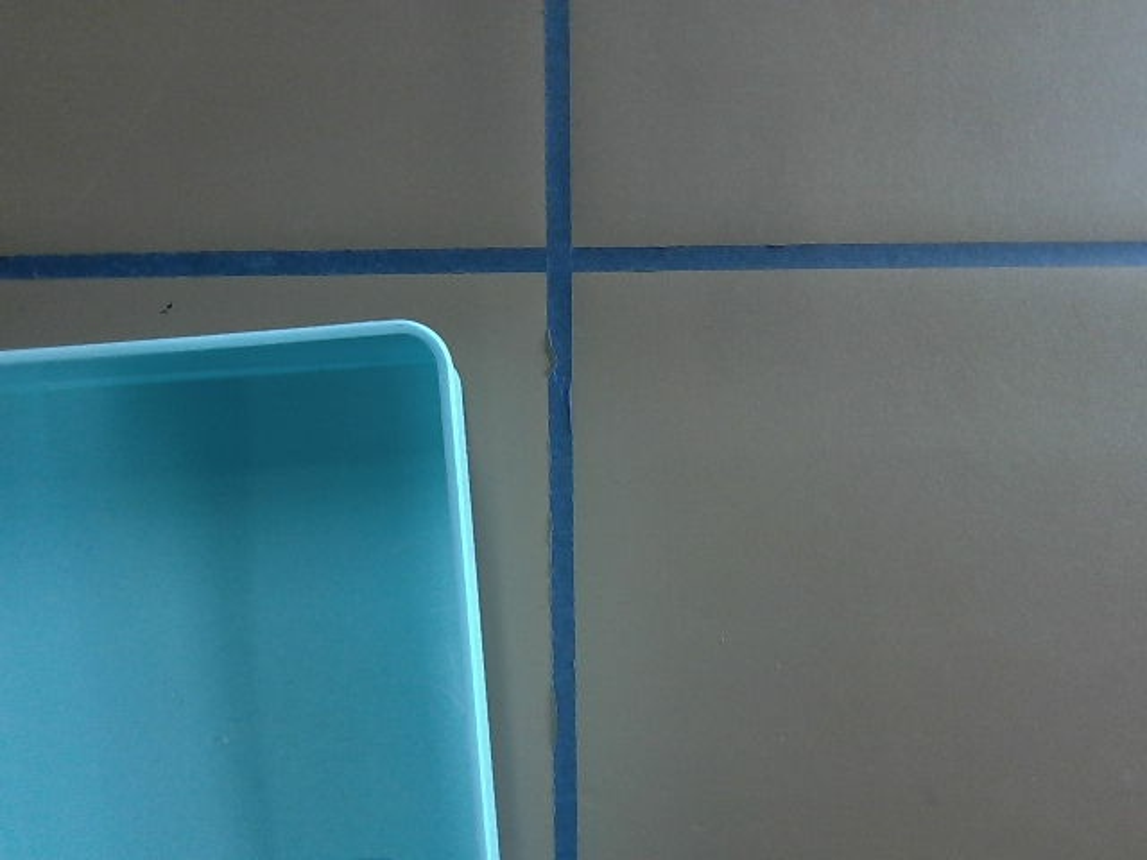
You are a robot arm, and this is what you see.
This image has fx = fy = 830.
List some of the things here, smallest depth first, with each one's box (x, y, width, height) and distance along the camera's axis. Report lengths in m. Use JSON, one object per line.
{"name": "blue tape", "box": [0, 247, 547, 33], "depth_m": 0.341}
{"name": "blue tape", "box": [545, 0, 34, 860], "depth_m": 0.343}
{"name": "light blue plastic bin", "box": [0, 321, 496, 539], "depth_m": 0.348}
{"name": "blue tape", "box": [574, 242, 573, 30], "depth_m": 0.350}

